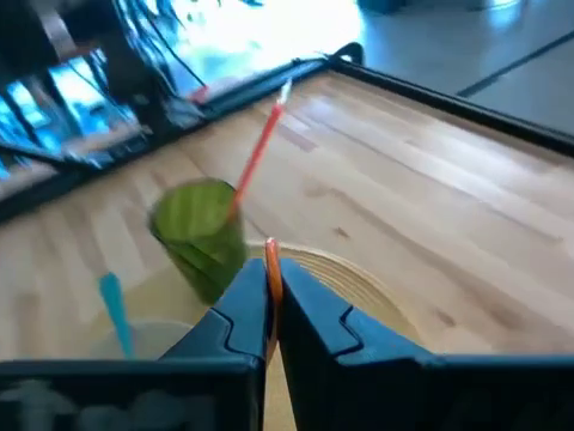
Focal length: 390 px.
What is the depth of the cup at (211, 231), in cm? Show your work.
Real size ≈ 7.6 cm
Edge pixels: (172, 261), (238, 212)
Size in the image = √((238 − 172)² + (261 − 212)²) = 82 px
Depth = focal length × real size ÷ size in the image = 390 × 7.6 ÷ 82 = 36.1 cm
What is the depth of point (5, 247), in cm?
58.4
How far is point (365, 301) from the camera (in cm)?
38.0
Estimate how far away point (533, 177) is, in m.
0.448
